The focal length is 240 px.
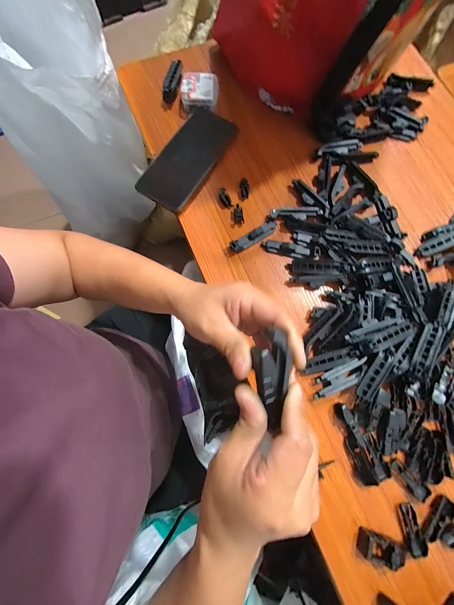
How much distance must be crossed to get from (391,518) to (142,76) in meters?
0.677

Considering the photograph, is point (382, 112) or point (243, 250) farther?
point (382, 112)

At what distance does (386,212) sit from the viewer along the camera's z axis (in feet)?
1.117

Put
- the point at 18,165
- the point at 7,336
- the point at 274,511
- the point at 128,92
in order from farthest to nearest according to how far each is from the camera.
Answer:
the point at 18,165, the point at 128,92, the point at 7,336, the point at 274,511

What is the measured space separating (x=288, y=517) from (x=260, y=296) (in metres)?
0.132

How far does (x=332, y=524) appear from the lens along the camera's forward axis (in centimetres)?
26.6

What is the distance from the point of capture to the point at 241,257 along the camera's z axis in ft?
1.090

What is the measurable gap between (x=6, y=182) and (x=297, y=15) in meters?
1.415

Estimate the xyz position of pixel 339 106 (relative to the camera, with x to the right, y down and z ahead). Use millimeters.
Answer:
(175, -304, 375)

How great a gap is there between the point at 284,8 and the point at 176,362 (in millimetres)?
451

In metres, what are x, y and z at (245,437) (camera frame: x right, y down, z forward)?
(0.012, 0.090, 0.161)

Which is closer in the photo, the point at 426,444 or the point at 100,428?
the point at 100,428

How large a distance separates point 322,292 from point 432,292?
0.135 m

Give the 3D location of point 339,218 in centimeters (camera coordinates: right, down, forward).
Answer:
(15.3, -11.5, 33.0)

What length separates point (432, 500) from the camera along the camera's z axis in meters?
0.275

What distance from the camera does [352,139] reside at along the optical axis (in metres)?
0.365

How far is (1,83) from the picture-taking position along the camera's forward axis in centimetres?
42.1

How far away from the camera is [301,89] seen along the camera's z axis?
0.355m

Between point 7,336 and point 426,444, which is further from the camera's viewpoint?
point 426,444

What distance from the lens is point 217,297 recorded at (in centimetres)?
19.4

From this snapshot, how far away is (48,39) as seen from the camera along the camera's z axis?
0.480 metres

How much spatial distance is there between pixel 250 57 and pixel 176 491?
0.713m

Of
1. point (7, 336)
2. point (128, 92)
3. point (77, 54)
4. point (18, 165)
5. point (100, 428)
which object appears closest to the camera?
point (7, 336)
